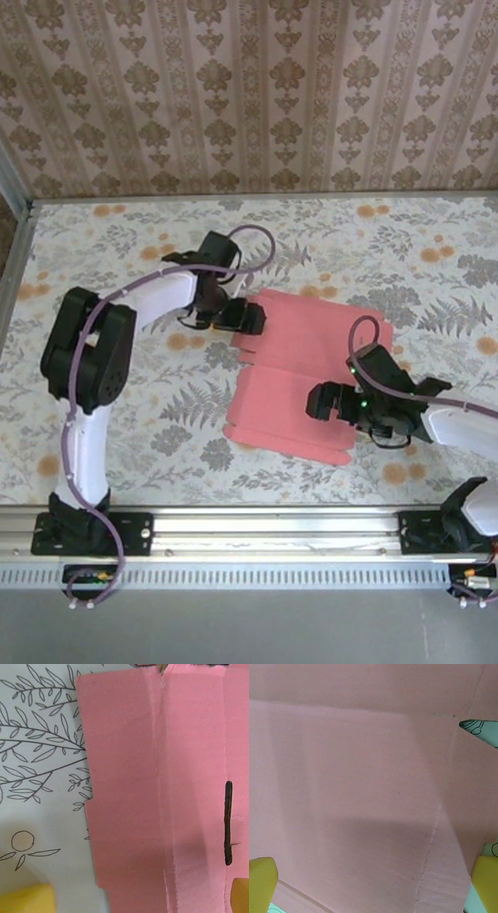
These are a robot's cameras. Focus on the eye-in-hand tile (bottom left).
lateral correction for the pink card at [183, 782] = right
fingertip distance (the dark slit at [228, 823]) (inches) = 2.0
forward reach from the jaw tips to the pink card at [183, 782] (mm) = 17
